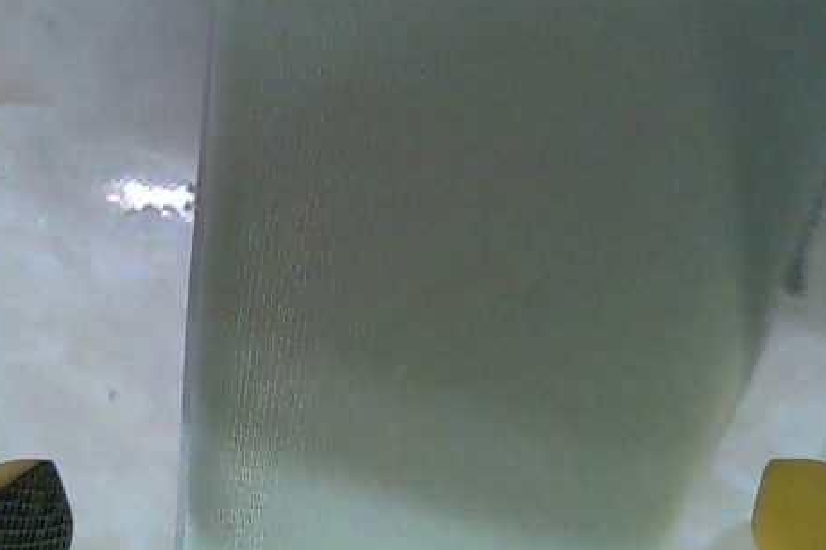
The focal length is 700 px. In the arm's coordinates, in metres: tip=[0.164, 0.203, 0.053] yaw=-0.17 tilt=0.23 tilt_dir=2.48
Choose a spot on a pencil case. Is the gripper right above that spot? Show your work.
Pencil case: at (515, 205)
Going straight down, the gripper lands at: (417, 488)
Offset right in the image ≈ 0.012 m
Offset up in the image ≈ 0.042 m
Image right, in the arm's axes = (cos(yaw), sin(yaw)) = (cos(-0.17), sin(-0.17)) = (0.986, -0.169)
Image up, in the arm's axes = (-sin(yaw), cos(yaw)) = (0.169, 0.986)
Move = offset right * image right + offset up * image up = 0.012 * (0.986, -0.169) + 0.042 * (0.169, 0.986) = (0.019, 0.039) m
Target = tip + move = (0.164, 0.203) + (0.019, 0.039) = (0.183, 0.242) m
Length of the move = sqrt(0.019^2 + 0.039^2) = 0.043 m
Lined up (within 0.02 m)? 0.043 >= 0.02, so no
